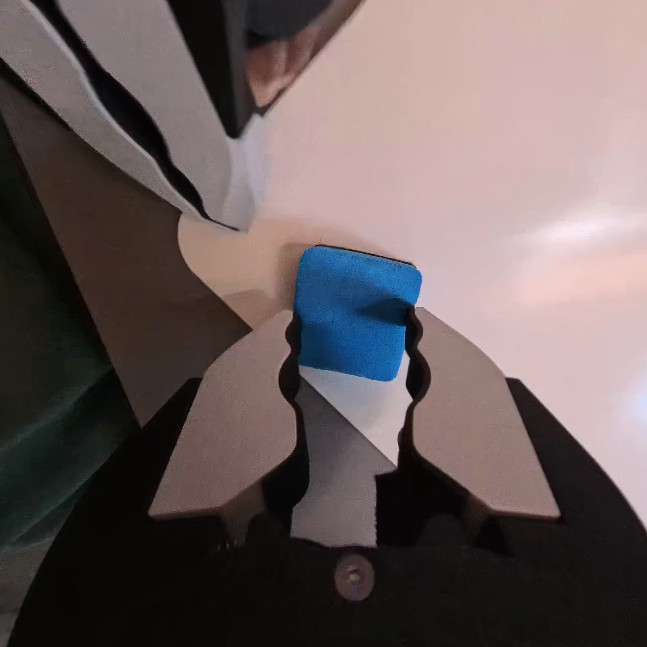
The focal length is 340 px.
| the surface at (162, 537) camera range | 5.9 centimetres |
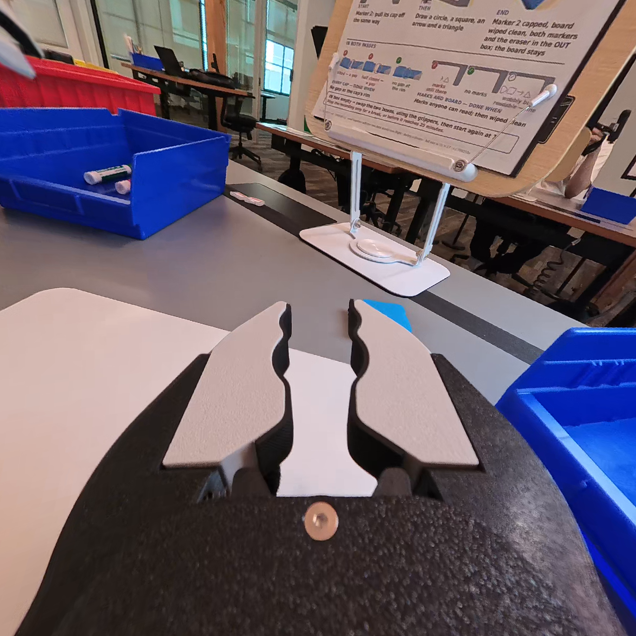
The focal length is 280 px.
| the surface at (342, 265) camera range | 42.4 centimetres |
